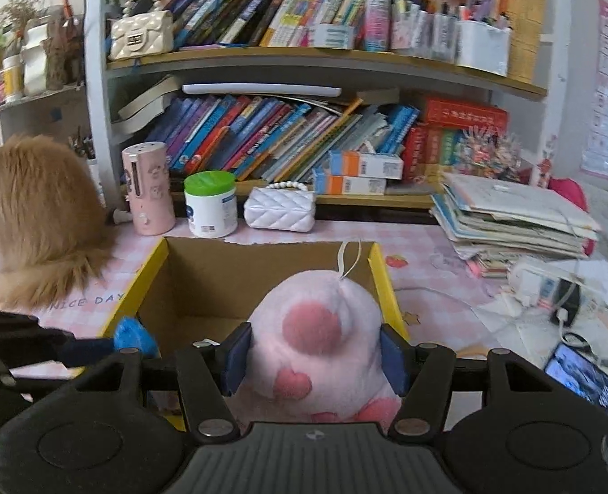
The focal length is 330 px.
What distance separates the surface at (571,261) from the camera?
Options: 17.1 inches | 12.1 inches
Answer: 17.1 inches
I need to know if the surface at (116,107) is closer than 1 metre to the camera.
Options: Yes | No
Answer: Yes
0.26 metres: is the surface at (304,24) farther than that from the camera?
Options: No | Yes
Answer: Yes
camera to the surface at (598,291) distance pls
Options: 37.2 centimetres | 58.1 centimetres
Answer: 37.2 centimetres
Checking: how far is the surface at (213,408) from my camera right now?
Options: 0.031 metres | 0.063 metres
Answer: 0.063 metres
